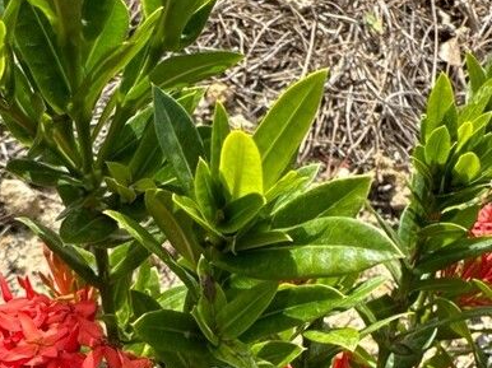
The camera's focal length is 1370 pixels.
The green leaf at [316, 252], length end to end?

Around 5.8 cm, longest side.

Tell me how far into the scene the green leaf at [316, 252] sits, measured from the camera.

About 46.1 cm.

